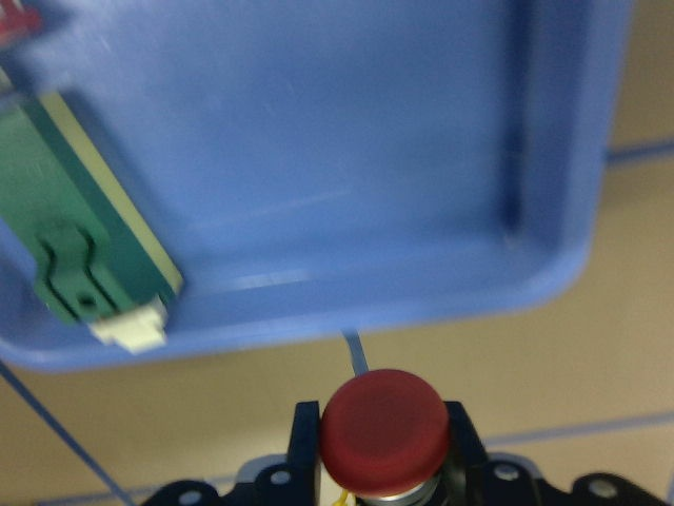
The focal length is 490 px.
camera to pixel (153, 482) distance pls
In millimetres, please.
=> 413 mm.
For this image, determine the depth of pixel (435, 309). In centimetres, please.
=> 26.2 cm.
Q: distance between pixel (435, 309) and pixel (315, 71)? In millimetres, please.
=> 135 mm.
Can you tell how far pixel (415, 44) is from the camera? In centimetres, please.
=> 20.9 cm.
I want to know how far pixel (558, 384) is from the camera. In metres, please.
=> 0.342 m.
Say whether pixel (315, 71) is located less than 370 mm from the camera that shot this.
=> Yes.
